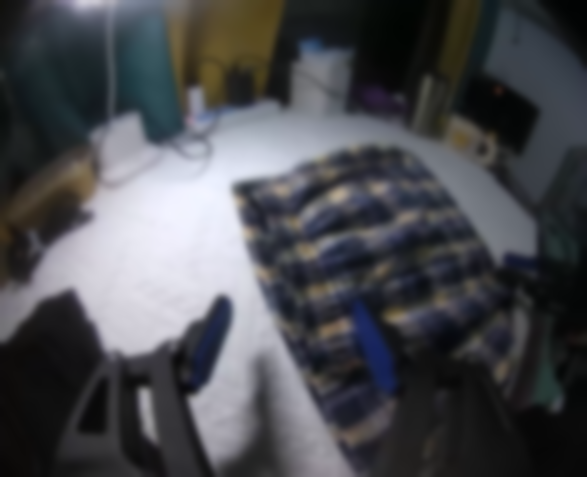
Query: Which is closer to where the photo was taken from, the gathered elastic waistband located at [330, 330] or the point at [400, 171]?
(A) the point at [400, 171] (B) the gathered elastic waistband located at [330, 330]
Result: B
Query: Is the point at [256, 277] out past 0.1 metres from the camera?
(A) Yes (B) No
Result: A
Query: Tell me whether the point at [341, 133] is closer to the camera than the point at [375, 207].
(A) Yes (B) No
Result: B
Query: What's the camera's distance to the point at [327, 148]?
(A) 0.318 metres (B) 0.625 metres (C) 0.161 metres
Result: A
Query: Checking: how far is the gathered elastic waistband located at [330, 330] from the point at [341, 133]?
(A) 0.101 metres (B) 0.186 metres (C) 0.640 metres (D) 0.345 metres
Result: D
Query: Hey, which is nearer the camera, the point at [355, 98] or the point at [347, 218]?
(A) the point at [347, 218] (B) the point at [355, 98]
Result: A
